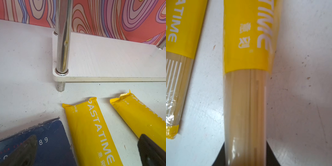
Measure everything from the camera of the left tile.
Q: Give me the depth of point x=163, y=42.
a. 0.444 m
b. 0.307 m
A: a. 0.444 m
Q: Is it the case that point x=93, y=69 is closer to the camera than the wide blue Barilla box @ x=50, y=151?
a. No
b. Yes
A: a. No
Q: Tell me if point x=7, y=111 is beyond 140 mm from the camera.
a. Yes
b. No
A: a. Yes
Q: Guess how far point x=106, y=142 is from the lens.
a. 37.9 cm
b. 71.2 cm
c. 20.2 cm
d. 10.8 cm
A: c. 20.2 cm
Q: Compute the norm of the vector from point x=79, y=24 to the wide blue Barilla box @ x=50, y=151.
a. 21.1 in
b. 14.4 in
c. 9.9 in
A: a. 21.1 in
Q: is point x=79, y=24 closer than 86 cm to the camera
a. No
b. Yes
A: b. Yes
